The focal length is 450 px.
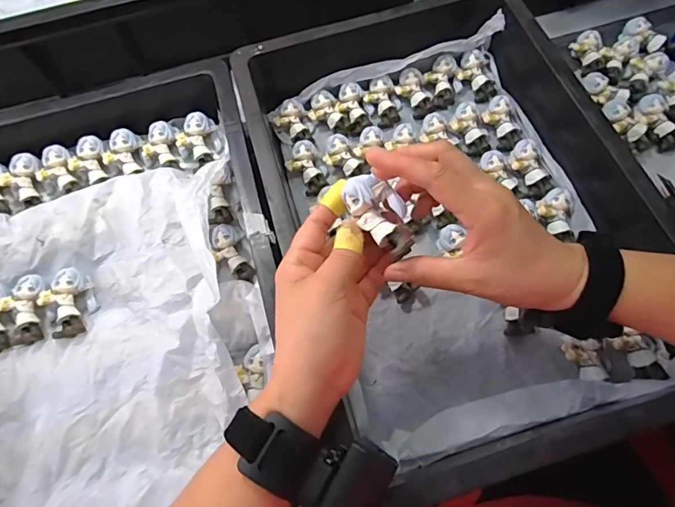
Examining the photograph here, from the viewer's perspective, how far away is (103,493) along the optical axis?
349 mm

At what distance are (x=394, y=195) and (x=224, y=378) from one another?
187mm

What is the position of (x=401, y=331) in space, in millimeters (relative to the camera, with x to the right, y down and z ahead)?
(59, 72, 410)

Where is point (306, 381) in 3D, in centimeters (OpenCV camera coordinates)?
(-1.7, 7.2, 25.3)

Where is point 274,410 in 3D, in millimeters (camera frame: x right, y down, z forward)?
(-35, 87, 248)

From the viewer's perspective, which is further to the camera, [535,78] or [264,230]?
[535,78]

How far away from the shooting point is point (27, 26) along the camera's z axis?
0.45 m

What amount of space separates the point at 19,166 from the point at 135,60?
18.1 cm

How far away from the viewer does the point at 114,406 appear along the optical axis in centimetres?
37.5

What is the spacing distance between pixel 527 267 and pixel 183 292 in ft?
0.88

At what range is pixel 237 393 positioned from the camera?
341 millimetres

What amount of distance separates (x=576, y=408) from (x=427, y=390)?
0.12m

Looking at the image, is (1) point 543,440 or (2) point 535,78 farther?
(2) point 535,78

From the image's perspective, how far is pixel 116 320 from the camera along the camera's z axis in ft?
1.33

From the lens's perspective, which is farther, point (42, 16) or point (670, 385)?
point (42, 16)

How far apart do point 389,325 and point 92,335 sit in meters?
0.27

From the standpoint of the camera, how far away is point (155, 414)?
1.173 feet

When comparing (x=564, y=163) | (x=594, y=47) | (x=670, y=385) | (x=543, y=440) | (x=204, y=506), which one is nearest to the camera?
(x=204, y=506)

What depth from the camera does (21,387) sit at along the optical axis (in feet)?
1.28

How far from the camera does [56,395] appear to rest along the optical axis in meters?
0.38

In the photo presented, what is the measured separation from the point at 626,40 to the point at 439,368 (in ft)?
1.38

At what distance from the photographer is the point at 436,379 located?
1.275ft

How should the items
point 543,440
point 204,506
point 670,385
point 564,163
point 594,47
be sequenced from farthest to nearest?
1. point 594,47
2. point 564,163
3. point 670,385
4. point 543,440
5. point 204,506
